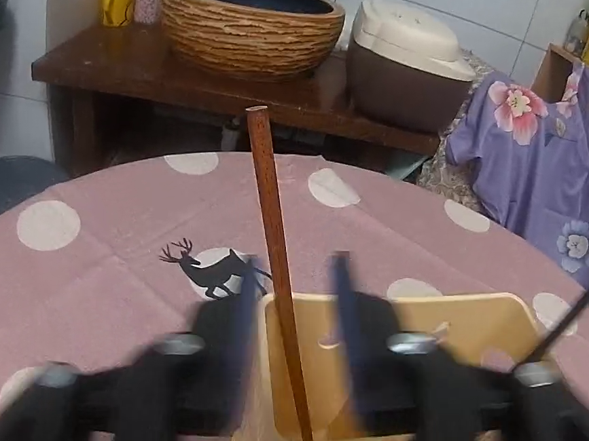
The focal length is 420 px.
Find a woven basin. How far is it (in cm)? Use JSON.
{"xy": [236, 27], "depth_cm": 67.9}
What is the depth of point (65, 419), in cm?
5.3
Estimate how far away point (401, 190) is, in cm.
55.5
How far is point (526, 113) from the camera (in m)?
0.724
